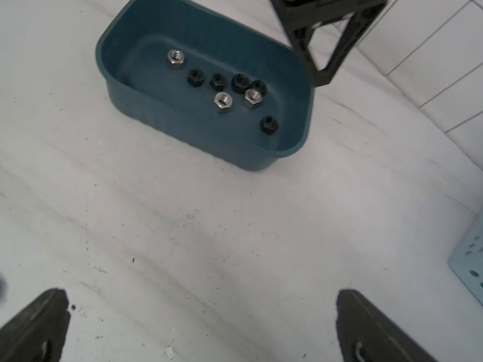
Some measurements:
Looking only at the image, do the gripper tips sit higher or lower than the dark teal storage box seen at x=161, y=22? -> Lower.
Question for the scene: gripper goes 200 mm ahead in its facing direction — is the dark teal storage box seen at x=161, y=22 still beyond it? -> Yes.
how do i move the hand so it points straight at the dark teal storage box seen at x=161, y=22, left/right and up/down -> Left by 61 mm, up by 56 mm.
